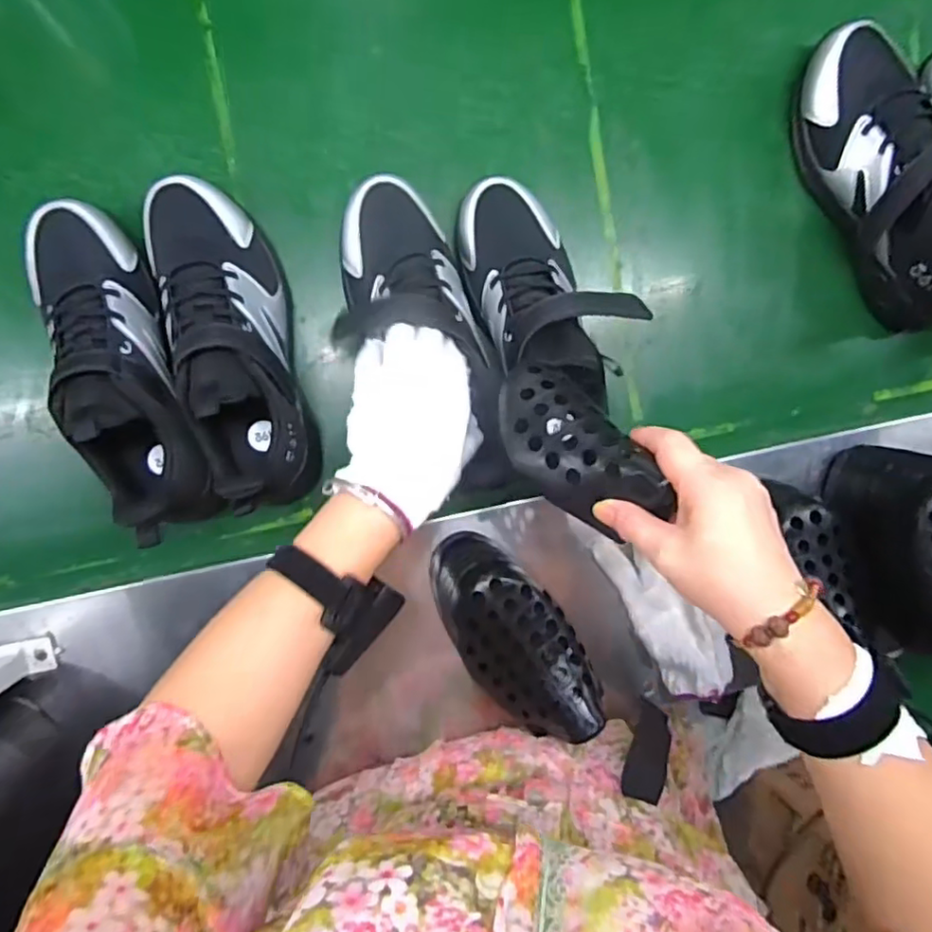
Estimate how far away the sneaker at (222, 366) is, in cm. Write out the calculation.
Edges: (196, 177), (267, 506)
Actual size across the line of sight ≈ 29.0 cm
Apparent size = √((267 − 196)² + (506 − 177)²) = 337 px
Focal length ≈ 620 px
Depth = focal length × actual size ÷ apparent size = 620 × 29.0 ÷ 337 = 53.4 cm
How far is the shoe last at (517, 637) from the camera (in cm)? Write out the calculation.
Edges: (449, 535), (578, 743)
Actual size across the line of sight ≈ 19.7 cm
Apparent size = √((578 − 449)² + (743 − 535)²) = 245 px
Depth = focal length × actual size ÷ apparent size = 620 × 19.7 ÷ 245 = 49.9 cm
